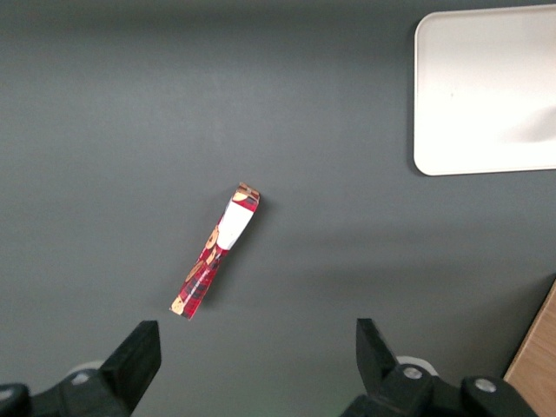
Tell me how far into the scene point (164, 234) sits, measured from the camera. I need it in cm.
Estimated at 62.2 centimeters.
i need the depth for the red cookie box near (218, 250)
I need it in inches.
Maybe 20.9 inches.
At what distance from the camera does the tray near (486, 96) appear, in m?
Its depth is about 0.575 meters.
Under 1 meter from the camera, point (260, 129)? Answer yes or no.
Yes
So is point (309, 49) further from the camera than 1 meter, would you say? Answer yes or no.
No
